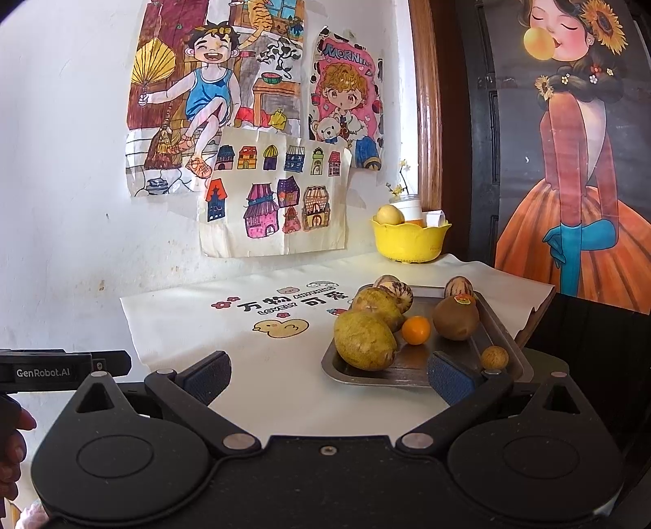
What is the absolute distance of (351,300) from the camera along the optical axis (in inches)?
19.25

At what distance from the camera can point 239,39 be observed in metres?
0.463

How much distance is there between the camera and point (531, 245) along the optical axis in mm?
805

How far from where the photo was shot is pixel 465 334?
321 millimetres

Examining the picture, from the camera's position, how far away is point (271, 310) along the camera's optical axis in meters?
0.443

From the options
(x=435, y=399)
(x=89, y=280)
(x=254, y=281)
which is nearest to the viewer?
(x=435, y=399)

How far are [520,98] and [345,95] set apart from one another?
1.908ft

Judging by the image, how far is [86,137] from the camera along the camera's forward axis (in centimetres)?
34.9

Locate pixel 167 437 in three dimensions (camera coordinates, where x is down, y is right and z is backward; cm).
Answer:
(3.3, -3.4, -5.1)

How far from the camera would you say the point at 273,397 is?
24.8 centimetres

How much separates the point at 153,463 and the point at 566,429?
0.088 meters

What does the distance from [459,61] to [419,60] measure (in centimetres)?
19.9

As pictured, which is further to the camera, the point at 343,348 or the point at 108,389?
the point at 343,348

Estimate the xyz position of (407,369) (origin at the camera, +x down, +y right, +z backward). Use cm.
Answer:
(8.8, 7.8, -29.0)

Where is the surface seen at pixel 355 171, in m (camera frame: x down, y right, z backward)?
(-0.286, 0.069, -0.756)

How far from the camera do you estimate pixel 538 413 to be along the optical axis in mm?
57

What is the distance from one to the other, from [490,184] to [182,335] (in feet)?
3.134

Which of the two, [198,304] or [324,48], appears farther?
[324,48]

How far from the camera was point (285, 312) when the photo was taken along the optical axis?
43.9 cm

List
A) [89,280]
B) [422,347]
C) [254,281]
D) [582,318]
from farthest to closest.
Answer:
[582,318] > [254,281] > [89,280] > [422,347]

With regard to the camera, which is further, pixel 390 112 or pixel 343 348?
pixel 390 112

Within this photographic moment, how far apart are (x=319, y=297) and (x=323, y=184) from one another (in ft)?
1.054

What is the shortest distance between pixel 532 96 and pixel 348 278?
837mm
